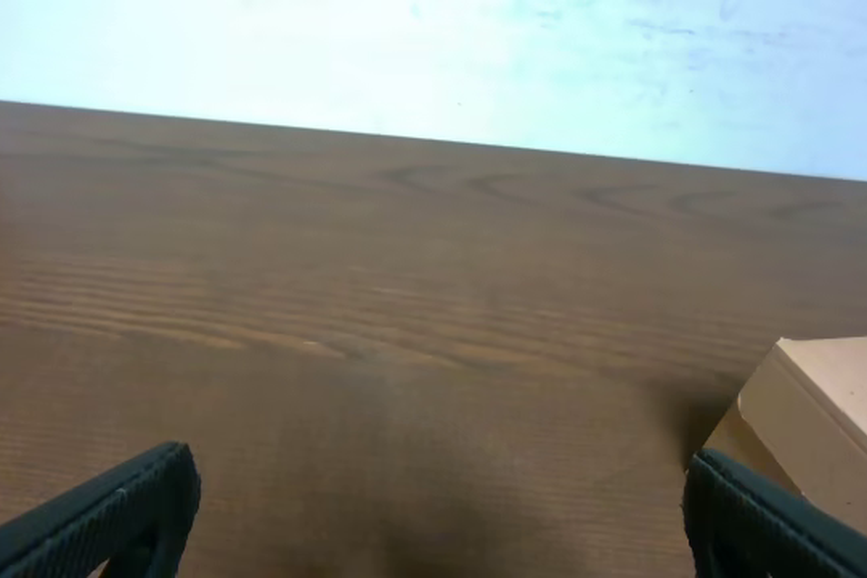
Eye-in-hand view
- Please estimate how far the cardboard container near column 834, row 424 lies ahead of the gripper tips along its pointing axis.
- 0.076m
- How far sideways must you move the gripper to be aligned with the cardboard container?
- Right: 0.145m
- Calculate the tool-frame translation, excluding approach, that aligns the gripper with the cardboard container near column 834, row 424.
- Right: 0.145m and down: 0.054m
